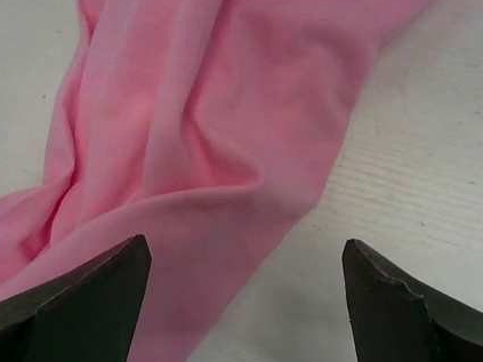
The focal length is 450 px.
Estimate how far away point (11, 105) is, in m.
0.230
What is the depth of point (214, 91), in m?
0.174
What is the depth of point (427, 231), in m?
0.195
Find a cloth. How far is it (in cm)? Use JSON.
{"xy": [234, 34], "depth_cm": 17.8}
